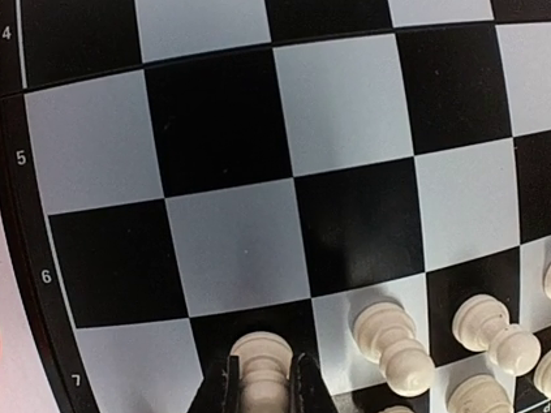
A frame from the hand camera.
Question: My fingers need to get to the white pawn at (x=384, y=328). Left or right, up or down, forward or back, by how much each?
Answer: Right 31 mm, then up 5 mm, then forward 10 mm.

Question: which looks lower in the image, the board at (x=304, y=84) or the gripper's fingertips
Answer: The gripper's fingertips.

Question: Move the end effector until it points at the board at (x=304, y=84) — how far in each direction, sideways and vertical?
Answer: Right 10 mm, then up 56 mm.

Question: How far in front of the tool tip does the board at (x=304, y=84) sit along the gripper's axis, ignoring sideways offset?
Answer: About 41 mm.

